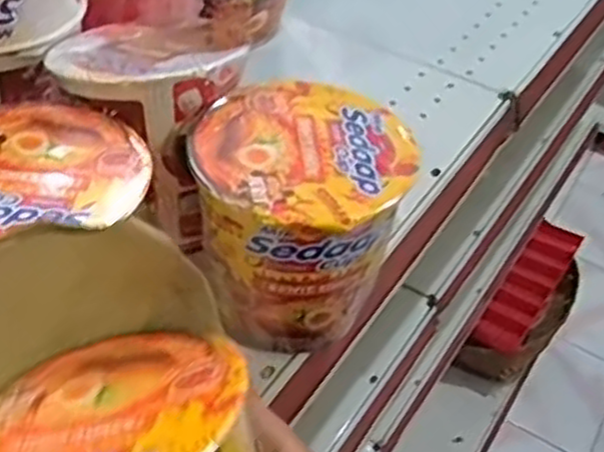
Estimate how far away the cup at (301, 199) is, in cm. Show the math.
Edges: (296, 79), (296, 353)
Real size ~ 14.2 cm
Size in pixels = 353 - 79 = 274 px
Focal length ~ 790 px
Depth = focal length * real size / size in pixels = 790 * 14.2 / 274 = 40.9 cm
